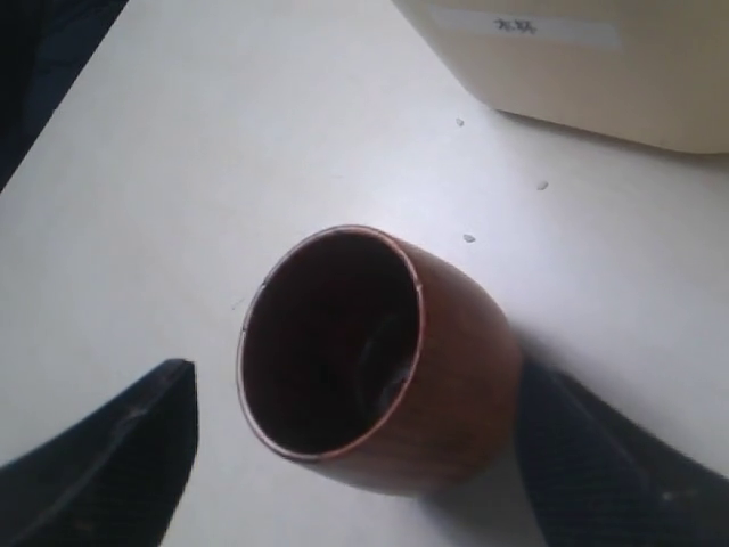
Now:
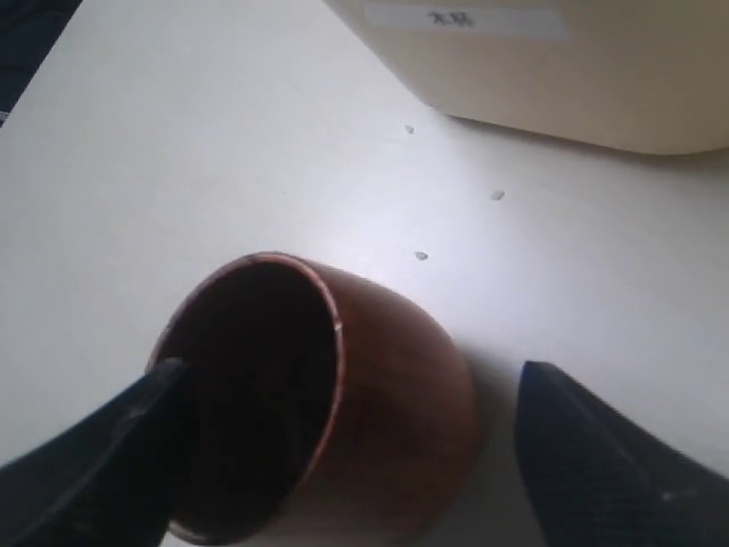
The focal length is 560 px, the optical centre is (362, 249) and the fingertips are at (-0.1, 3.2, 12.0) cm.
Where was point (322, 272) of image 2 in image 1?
[401, 244]
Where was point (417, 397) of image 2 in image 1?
[480, 353]
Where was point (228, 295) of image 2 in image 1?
[314, 262]
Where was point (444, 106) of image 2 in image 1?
[495, 102]
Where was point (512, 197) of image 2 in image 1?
[555, 188]
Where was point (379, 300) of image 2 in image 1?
[448, 271]
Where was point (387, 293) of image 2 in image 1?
[451, 267]
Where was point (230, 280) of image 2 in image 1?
[319, 248]
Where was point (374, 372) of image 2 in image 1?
[449, 327]
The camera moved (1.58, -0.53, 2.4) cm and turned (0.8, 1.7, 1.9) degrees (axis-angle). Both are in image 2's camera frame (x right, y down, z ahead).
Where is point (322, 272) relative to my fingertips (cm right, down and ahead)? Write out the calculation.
In image 1: (401, 244)
Lens distortion: small
With the camera's turn undone = (401, 244) rotated by (-0.8, -1.7, -1.9) degrees = (384, 251)
Parallax in x = 384 − 322 = 62 px
Pixels from centre = 384 − 362 = 22 px
Depth = (focal length × move right − pixels from centre × move ahead) / parallax = (560 × 1.58 − 22 × 2.4) / 62 = (884.8 − 52.8) / 62 = 832 / 62 = 13.4 cm
Right of the camera = (x − centre x) × depth / focal length = (322 − 362) × 13.4 / 560 = -1.0 cm
Down from the camera = (y − centre y) × depth / focal length = (272 − 249) × 13.4 / 560 = 0.6 cm
Offset = (right, down, depth) − fingertips = (-1.0, 0.6, 13.4) − (-0.1, 3.2, 12.0) = (-0.9, -2.6, 1.4) cm
Is that point where the fingertips would close? no
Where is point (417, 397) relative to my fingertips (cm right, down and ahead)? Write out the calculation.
In image 1: (480, 353)
Lens distortion: small
With the camera's turn undone = (480, 353) rotated by (-0.8, -1.7, -1.9) degrees = (467, 357)
Parallax in x = 467 − 417 = 50 px
Pixels from centre = 467 − 362 = 105 px
Depth = (focal length × move right − pixels from centre × move ahead) / parallax = (560 × 1.58 − 105 × 2.4) / 50 = (884.8 − 252) / 50 = 632.8 / 50 = 12.7 cm
Right of the camera = (x − centre x) × depth / focal length = (417 − 362) × 12.7 / 560 = 1.2 cm
Down from the camera = (y − centre y) × depth / focal length = (397 − 249) × 12.7 / 560 = 3.4 cm
Offset = (right, down, depth) − fingertips = (1.2, 3.4, 12.7) − (-0.1, 3.2, 12.0) = (1.3, 0.2, 0.7) cm
Is that point where the fingertips would close? maybe
